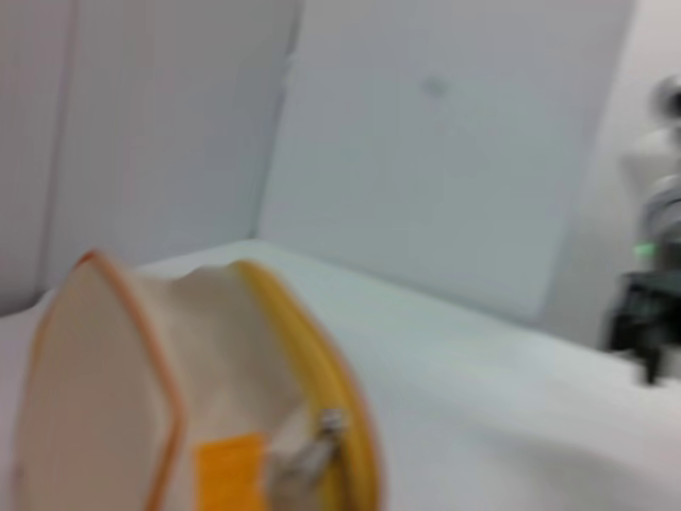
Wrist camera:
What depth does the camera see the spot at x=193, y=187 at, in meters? 0.699 m
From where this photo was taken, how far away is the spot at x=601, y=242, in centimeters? 103.9 cm
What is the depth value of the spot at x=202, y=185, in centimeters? 71.7 cm
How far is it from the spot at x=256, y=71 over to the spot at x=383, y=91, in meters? 0.168 m
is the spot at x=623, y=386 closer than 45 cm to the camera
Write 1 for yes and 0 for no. 0
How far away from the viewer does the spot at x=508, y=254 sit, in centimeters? 81.4 cm
